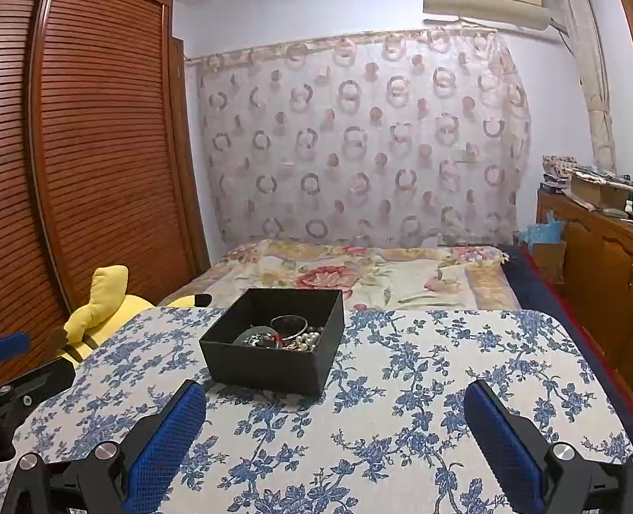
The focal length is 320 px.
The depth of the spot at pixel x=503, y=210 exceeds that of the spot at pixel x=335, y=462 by 169 centimetres.
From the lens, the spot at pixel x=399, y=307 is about 99 centimetres away.
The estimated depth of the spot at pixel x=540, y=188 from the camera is 180 centimetres.
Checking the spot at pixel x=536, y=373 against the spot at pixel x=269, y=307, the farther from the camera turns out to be the spot at pixel x=269, y=307.
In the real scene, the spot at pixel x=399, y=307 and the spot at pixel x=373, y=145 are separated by 138 centimetres, point to point.
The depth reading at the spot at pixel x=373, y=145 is 202 centimetres.
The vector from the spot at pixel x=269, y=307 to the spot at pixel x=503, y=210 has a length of 204 centimetres.
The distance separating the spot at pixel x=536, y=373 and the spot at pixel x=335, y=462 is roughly 23 centimetres.
